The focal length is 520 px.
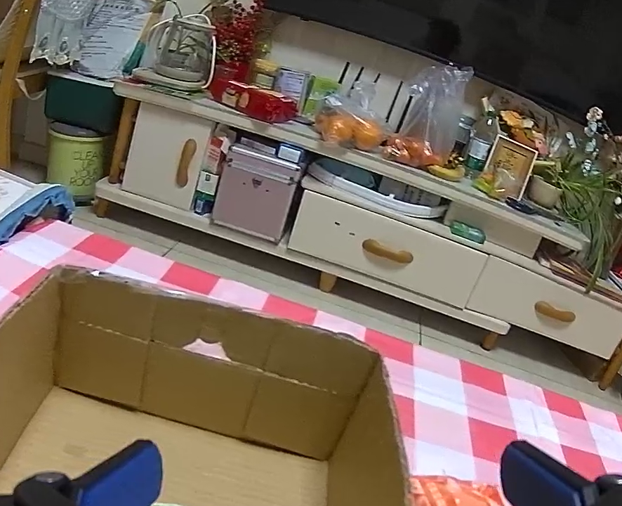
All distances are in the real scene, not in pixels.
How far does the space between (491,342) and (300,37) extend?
1.02m

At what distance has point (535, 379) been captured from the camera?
1.30 metres

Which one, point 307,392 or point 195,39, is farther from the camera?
point 195,39

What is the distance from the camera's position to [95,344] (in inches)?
11.48

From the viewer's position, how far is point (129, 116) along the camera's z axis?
133.6 cm

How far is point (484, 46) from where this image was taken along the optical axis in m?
1.32

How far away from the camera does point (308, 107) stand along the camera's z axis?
55.18 inches

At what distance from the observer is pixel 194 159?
133.8 centimetres

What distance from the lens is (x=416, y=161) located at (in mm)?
1272

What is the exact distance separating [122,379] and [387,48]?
1.34 metres

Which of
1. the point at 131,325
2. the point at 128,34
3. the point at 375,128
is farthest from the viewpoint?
the point at 128,34

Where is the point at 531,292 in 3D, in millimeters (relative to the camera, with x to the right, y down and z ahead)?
(583, 95, 1300)

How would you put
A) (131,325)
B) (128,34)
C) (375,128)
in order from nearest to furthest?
1. (131,325)
2. (375,128)
3. (128,34)

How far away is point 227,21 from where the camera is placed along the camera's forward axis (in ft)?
4.58

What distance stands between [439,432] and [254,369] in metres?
0.18

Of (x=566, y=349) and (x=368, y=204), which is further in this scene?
(x=566, y=349)

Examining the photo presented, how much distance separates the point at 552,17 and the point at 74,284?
4.728 ft

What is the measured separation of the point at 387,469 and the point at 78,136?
4.699 ft

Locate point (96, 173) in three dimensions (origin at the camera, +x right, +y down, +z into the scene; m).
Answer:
(-0.627, -0.245, 1.441)

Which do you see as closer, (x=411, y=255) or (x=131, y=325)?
(x=131, y=325)

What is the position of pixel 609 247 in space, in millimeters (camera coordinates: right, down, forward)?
(834, -39, 1307)

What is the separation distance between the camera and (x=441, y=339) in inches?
53.29

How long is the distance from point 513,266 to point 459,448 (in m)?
1.00
